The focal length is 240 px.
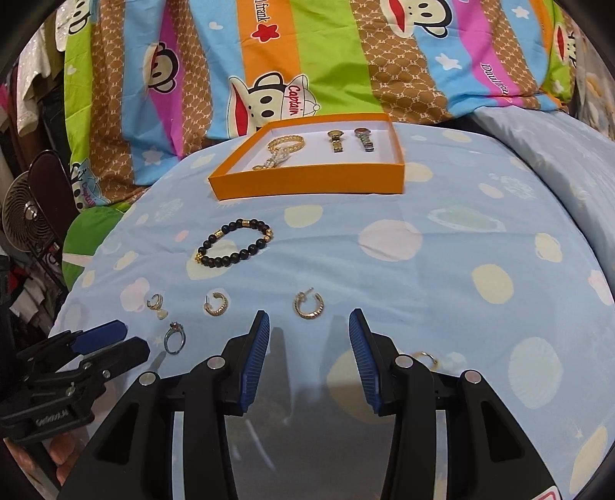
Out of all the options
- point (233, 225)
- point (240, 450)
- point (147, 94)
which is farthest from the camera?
point (147, 94)

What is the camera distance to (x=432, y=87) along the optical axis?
0.345 meters

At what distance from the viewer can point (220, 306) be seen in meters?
0.163

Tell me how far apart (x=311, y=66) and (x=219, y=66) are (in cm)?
22.3

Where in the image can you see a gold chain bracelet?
[285, 148]

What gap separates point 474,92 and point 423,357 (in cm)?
53.6

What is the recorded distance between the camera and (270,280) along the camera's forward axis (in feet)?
0.558

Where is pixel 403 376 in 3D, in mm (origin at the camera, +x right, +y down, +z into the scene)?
(32, 40, 69)

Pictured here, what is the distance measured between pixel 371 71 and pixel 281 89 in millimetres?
205

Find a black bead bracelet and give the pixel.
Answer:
[235,242]

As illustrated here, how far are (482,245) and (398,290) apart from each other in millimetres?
86

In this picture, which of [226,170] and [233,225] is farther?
[226,170]

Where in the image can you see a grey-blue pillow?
(557, 154)

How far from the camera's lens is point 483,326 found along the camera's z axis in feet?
0.366

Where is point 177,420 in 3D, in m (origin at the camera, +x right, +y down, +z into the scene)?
(-0.082, 0.101, 0.106)

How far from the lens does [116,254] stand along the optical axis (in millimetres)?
252

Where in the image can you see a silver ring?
(175, 337)

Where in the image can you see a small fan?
(23, 219)

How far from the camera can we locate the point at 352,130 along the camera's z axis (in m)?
0.346

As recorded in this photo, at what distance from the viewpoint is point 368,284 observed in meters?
0.151

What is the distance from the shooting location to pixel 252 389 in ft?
0.252

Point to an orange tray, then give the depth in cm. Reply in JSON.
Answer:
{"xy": [308, 179], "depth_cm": 22.0}

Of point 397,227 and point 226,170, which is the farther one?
point 226,170
